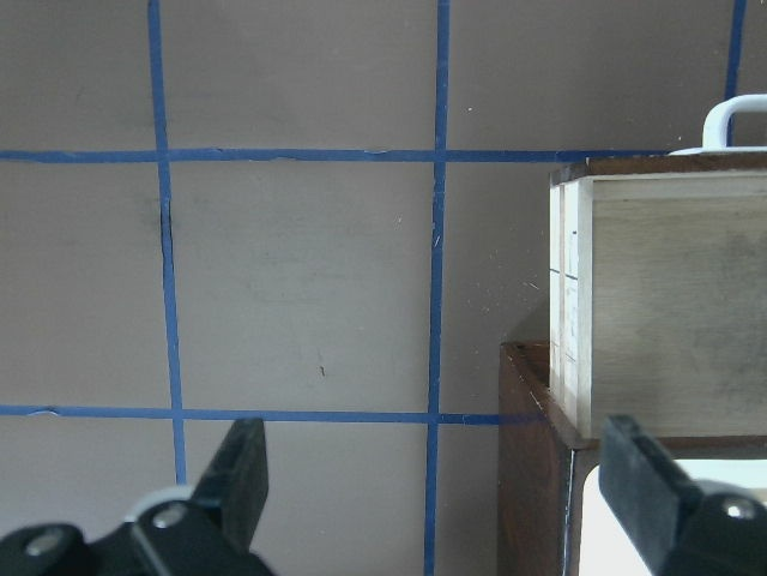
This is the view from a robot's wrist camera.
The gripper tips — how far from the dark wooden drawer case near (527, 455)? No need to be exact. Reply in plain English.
From the end effector fingertips to the dark wooden drawer case near (527, 455) it is 25 cm.
